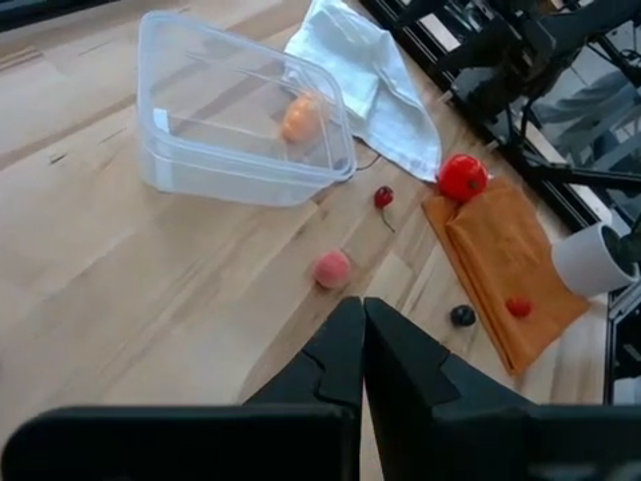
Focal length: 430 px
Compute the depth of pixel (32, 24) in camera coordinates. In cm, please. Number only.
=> 35.8
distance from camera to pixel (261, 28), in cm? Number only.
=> 51.2
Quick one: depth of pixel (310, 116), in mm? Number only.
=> 417
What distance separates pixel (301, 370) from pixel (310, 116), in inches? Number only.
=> 14.8
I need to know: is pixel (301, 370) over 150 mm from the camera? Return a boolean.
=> false
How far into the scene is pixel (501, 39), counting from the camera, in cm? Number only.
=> 46.9
